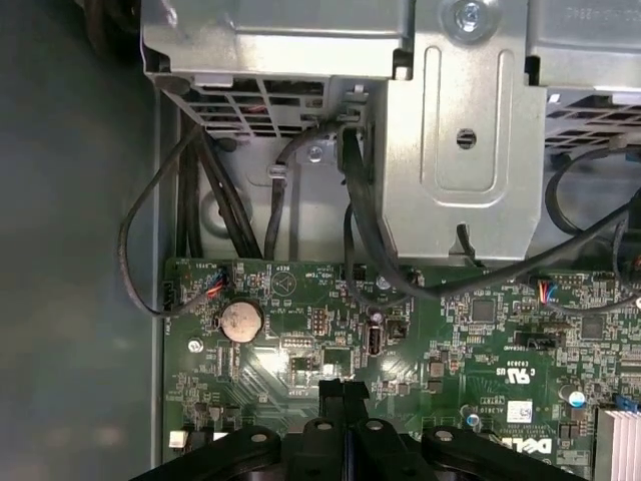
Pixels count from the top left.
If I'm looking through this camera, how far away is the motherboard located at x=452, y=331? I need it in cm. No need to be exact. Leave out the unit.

20

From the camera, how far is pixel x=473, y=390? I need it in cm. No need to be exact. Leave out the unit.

21

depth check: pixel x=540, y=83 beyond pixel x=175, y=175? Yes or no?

No.

